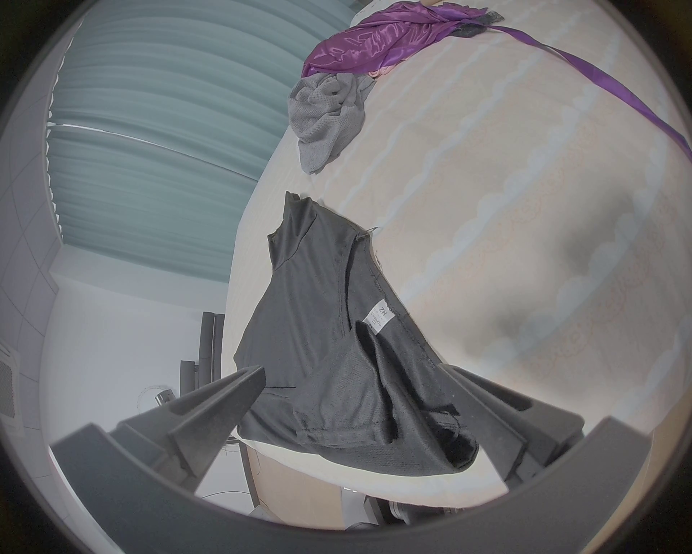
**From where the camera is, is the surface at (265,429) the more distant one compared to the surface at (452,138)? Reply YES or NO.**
YES

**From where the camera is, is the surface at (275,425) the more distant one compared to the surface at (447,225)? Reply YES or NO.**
YES

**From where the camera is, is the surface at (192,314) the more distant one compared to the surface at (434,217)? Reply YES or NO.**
YES

